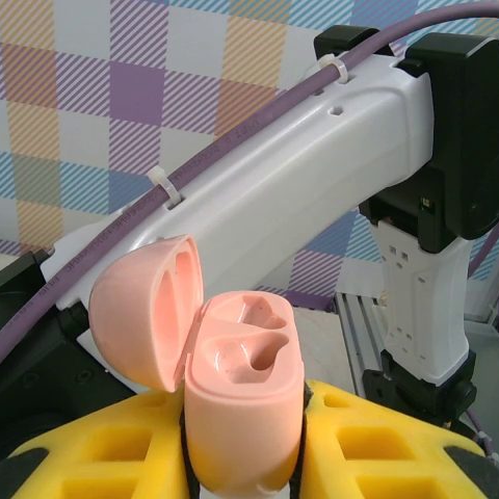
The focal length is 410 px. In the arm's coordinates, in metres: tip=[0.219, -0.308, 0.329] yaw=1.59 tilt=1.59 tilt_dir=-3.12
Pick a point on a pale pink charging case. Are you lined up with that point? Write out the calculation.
Pale pink charging case: pixel (241, 417)
Where the gripper would land if lowered vertically: (245, 405)
Gap right in the picture ≈ -0.004 m
Gap up in the picture ≈ -0.025 m
Picture right, in the arm's axes = (cos(yaw), sin(yaw)) = (cos(1.59), sin(1.59)) = (-0.019, 1.000)
Picture up, in the arm's axes = (-sin(yaw), cos(yaw)) = (-1.000, -0.019)
Move = gap right × picture right + gap up × picture up = -0.004 × (-0.019, 1.000) + (-0.025) × (-1.000, -0.019) = (0.025, -0.004) m
Target = tip + move = (0.219, -0.308) + (0.025, -0.004) = (0.244, -0.312) m
Distance to move = √(0.025² + (-0.004)²) = 0.025 m
Lined up (within 0.02 m)? 0.025 ≥ 0.02, so no
